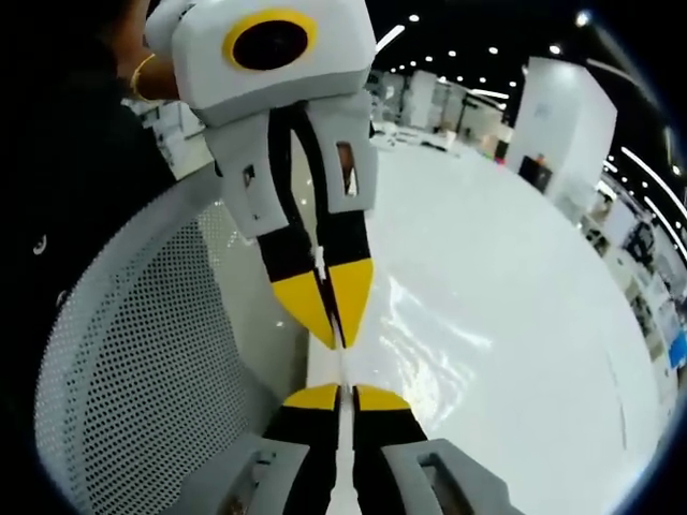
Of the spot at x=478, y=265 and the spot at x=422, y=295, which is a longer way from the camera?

the spot at x=478, y=265

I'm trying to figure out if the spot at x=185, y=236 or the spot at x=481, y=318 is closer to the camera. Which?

the spot at x=185, y=236

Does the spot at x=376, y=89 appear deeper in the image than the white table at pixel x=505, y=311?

yes

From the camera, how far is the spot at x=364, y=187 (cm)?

9.5cm

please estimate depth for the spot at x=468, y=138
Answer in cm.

362.9cm

